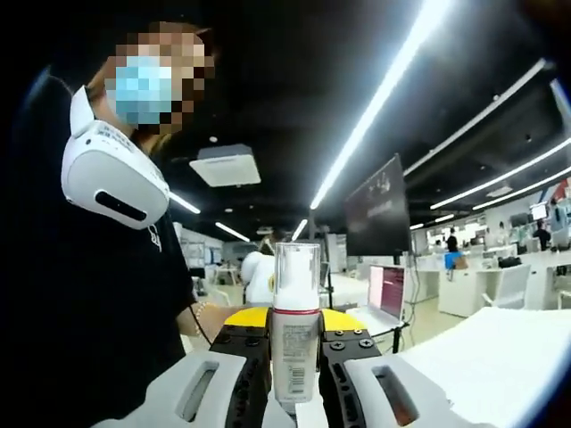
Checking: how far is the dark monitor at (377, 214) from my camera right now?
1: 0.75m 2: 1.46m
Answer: 1: 0.75m
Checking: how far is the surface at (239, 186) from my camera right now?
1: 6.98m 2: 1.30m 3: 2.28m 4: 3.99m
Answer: 4: 3.99m
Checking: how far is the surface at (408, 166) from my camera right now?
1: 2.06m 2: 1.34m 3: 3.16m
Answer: 3: 3.16m
